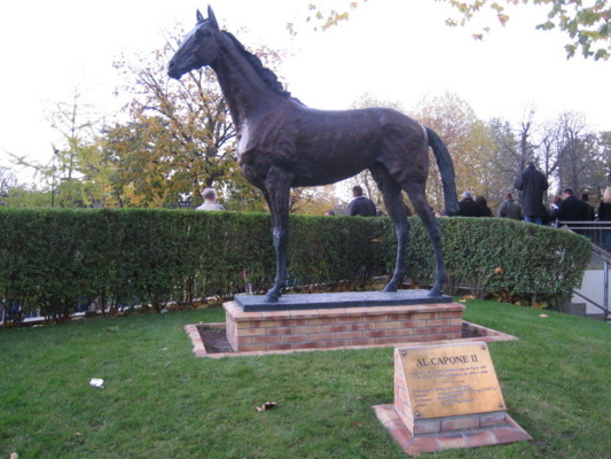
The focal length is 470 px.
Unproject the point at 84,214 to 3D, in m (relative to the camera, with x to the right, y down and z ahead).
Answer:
(-3.08, -0.22, 6.47)

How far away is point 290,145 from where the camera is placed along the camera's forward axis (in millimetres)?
4753

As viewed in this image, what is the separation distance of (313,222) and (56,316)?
180 inches

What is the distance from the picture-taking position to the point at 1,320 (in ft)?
20.0

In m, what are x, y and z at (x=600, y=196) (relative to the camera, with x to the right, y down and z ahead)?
(23.78, -2.64, 37.83)

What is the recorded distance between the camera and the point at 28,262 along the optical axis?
598 cm

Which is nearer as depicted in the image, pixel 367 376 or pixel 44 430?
pixel 44 430

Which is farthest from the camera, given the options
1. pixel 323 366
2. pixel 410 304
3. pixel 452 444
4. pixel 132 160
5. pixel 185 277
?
pixel 132 160

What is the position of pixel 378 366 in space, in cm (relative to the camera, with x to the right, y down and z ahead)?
(65, 122, 416)

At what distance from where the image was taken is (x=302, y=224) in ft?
28.5

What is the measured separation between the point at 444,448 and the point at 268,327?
2.24 meters

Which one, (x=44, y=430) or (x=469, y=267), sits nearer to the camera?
(x=44, y=430)

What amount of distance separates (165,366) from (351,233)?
611 cm

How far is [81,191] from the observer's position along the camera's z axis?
61.4 ft

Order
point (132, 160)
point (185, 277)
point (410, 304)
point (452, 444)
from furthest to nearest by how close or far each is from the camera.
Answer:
point (132, 160)
point (185, 277)
point (410, 304)
point (452, 444)

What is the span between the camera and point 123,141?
1513cm

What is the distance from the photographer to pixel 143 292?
6952mm

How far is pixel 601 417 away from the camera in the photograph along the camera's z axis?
3.35 metres

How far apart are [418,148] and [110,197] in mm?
16400

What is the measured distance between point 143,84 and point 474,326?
14975mm

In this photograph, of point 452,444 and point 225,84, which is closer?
point 452,444

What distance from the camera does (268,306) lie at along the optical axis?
4.74 metres

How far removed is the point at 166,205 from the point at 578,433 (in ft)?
48.9
